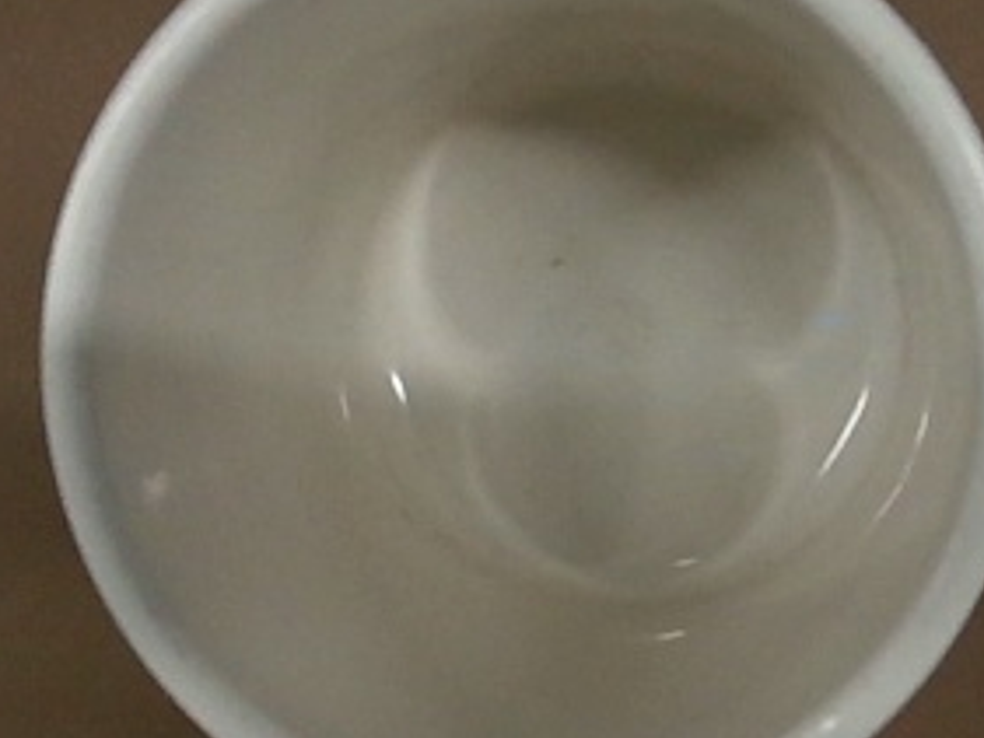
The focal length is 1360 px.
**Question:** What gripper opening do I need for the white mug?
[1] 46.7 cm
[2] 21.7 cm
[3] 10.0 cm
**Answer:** 3

